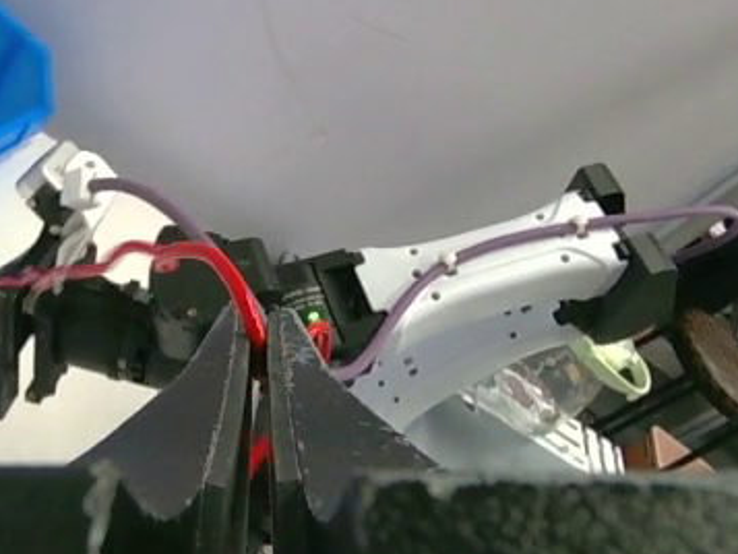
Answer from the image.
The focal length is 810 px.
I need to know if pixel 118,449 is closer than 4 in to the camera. Yes.
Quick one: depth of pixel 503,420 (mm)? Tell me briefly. From the viewpoint of this photo, pixel 503,420 is 1101 mm away.
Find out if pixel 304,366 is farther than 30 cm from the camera No.
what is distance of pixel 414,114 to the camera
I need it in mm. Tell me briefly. Measured from the camera, pixel 414,114 is 873 mm away.
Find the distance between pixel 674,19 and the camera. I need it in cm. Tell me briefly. Measured from the camera, pixel 674,19 is 78.9 cm away.
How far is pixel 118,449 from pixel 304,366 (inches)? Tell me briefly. In the real scene, pixel 118,449 and pixel 304,366 are separated by 1.4 in, point to point.
